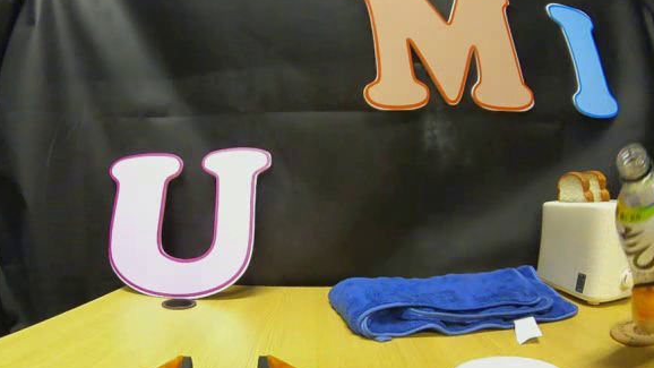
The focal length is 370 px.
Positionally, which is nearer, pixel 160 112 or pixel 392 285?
pixel 392 285

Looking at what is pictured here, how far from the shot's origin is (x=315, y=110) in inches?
24.10

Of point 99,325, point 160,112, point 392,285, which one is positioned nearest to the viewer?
point 99,325

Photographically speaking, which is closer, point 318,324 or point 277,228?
point 318,324

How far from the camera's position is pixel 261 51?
2.011ft

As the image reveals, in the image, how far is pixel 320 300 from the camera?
55.1cm

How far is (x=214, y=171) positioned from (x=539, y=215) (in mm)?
620

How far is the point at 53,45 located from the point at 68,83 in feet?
0.44

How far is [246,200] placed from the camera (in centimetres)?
60.5

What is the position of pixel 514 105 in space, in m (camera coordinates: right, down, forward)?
(0.359, -0.163, 0.605)

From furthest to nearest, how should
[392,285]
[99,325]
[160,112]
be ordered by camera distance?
1. [160,112]
2. [392,285]
3. [99,325]

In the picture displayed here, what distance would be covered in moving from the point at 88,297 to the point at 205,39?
25.18 inches

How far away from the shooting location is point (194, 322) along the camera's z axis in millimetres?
422

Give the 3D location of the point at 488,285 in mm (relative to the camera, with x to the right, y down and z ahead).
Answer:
(254, 166, 497)

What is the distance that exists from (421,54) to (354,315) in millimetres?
495

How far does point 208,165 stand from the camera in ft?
2.02

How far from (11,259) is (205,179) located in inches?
19.87

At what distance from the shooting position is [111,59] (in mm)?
623

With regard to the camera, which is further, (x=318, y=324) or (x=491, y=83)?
(x=491, y=83)

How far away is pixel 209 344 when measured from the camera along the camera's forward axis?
0.35m

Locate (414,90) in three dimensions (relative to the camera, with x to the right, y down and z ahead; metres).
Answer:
(0.159, -0.182, 0.603)

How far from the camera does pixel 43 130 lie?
1.954ft

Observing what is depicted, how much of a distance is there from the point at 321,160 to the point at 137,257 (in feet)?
1.26
